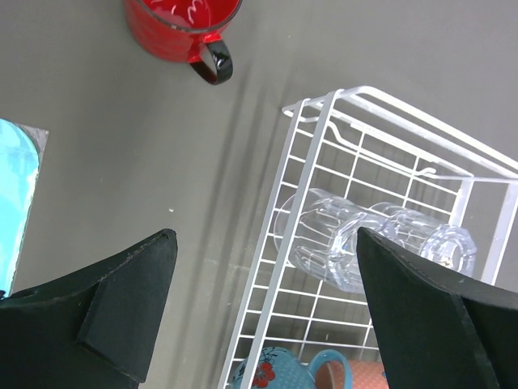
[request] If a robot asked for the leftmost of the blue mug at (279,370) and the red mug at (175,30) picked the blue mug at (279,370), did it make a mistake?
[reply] yes
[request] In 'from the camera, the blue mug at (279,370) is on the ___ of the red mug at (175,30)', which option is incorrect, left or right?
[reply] left
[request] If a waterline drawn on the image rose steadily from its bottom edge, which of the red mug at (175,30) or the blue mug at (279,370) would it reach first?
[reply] the blue mug
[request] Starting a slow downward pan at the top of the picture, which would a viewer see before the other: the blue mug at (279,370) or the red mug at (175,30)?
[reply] the red mug
